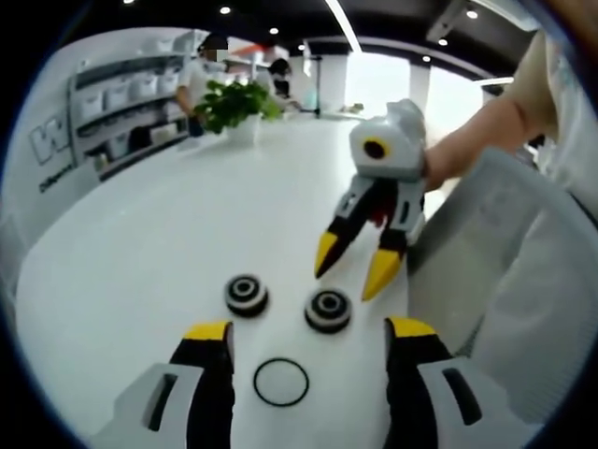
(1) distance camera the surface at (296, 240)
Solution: I'd say 267 mm.
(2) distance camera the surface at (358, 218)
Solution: I'd say 216 mm.
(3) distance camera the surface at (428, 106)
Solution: I'd say 3569 mm.
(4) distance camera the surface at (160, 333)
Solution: I'd say 142 mm.
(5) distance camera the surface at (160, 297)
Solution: I'd say 177 mm.
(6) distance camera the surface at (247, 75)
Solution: I'd say 2628 mm.
